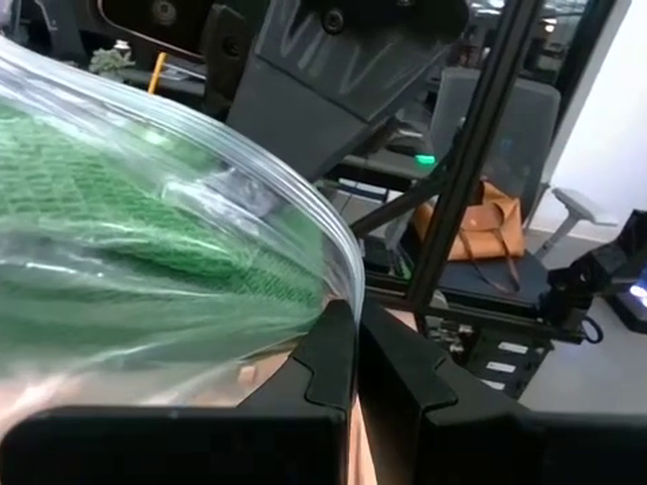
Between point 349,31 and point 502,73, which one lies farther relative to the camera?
point 502,73

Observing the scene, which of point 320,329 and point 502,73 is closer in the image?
point 320,329

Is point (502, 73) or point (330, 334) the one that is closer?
point (330, 334)

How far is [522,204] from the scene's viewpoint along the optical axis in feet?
5.556

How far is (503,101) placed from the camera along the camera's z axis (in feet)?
1.805

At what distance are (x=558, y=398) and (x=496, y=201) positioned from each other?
32.54 inches

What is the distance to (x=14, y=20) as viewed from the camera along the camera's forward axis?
109.52 inches

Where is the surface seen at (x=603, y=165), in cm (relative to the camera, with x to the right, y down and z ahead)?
(158.1, -43.9, 254.4)

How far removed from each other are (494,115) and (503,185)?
120.8 cm

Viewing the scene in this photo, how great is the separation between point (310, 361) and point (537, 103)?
1.812 metres

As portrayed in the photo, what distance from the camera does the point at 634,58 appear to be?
2.319 m

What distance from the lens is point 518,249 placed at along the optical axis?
60.38 inches

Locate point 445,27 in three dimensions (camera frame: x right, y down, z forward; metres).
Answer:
(0.031, -0.054, 0.111)

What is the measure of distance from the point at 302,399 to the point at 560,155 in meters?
2.882

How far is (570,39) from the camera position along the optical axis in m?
2.344

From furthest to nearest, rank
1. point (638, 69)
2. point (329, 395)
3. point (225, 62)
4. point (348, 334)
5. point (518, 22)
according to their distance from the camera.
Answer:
point (638, 69) > point (518, 22) > point (225, 62) > point (348, 334) > point (329, 395)

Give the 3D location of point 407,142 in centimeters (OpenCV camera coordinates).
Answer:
(23.5, -28.2, 124.5)

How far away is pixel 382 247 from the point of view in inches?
33.85

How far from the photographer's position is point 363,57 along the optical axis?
0.118 metres

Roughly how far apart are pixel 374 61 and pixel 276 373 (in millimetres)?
87

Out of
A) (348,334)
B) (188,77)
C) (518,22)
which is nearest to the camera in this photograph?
(348,334)

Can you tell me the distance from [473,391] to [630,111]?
9.692 ft

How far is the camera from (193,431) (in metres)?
0.034
